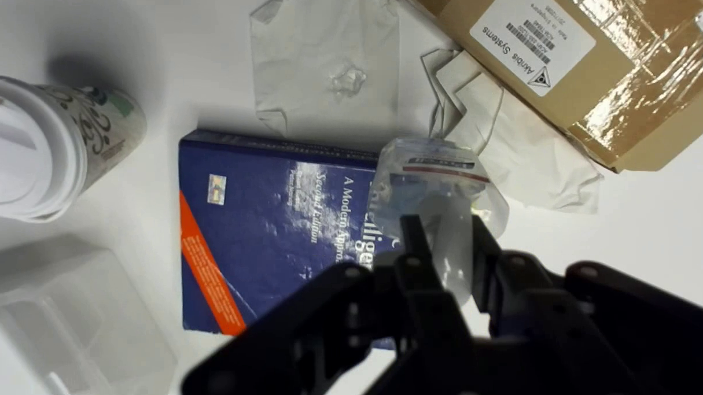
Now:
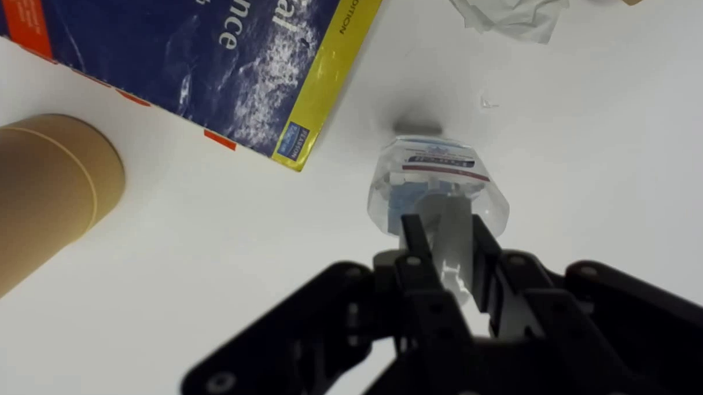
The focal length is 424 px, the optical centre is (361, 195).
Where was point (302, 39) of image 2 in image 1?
hidden
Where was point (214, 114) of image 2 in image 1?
hidden
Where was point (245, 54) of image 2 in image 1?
hidden
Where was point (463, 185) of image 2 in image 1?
moved
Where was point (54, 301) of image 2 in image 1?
out of view
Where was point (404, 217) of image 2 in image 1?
on the gripper
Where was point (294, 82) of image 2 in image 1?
hidden
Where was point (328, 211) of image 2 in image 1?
hidden
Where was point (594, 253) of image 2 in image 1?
hidden
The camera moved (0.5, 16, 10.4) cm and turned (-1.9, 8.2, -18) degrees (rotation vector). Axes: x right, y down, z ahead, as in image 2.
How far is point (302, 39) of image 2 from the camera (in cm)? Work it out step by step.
In image 1: hidden, so can't triangulate
Depth by eye ≈ 26.8 cm
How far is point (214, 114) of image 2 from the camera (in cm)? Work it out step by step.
In image 1: hidden, so can't triangulate
Depth by eye ≈ 28.4 cm
